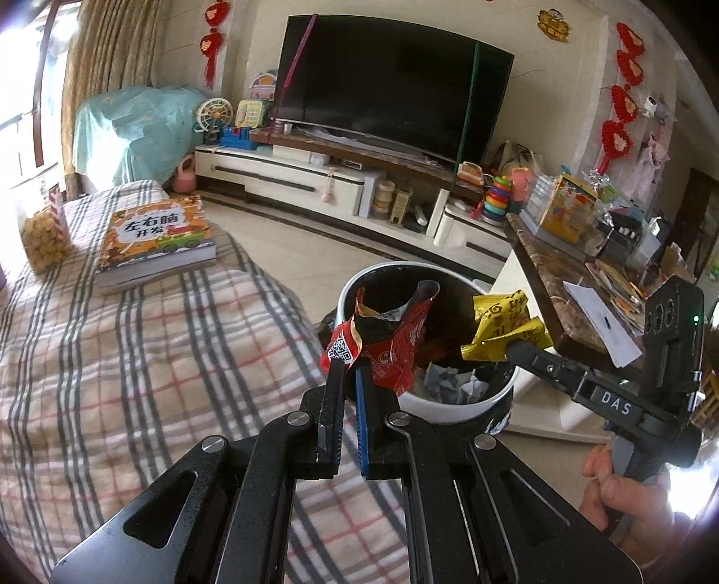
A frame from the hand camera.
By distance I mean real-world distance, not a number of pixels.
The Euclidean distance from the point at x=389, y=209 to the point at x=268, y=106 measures 99 cm.
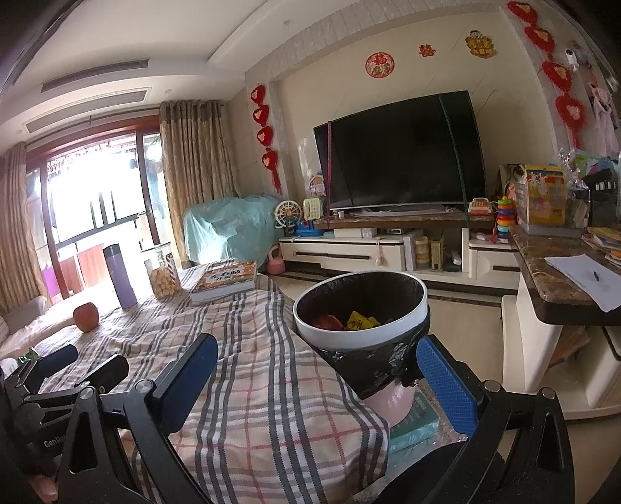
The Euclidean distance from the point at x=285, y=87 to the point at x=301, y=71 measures 27 cm.
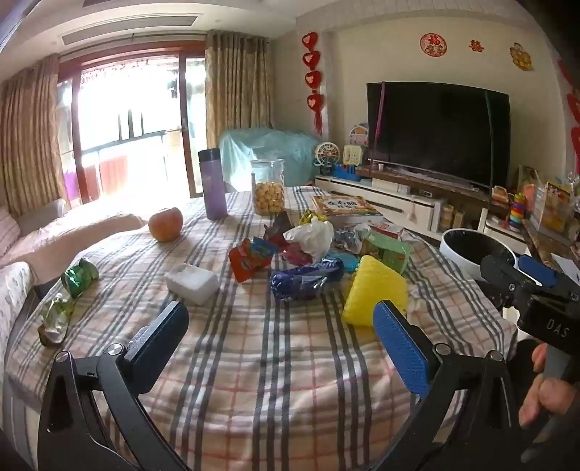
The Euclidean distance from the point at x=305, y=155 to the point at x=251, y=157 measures 52 cm.
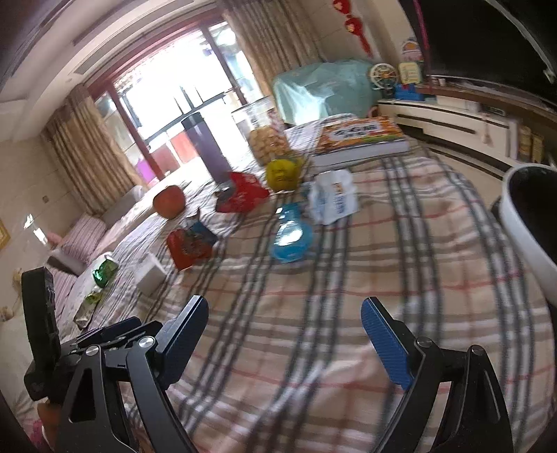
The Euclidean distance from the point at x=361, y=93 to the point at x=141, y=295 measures 193 cm.
